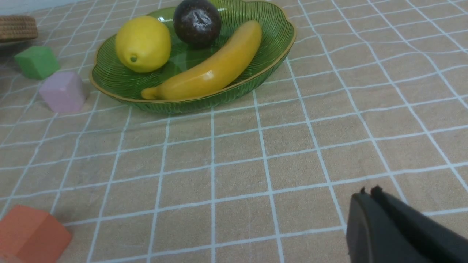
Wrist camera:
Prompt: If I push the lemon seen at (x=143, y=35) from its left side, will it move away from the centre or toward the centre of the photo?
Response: Toward the centre

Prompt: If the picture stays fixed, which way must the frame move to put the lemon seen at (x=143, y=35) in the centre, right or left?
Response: Left

